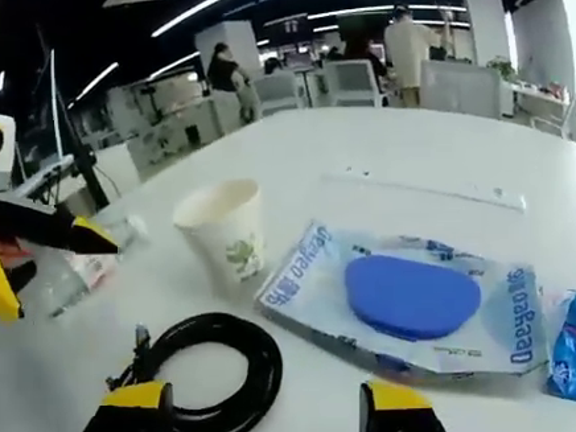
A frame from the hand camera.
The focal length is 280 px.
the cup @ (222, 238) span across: 5.8 centimetres.
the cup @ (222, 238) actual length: 8.7 centimetres.
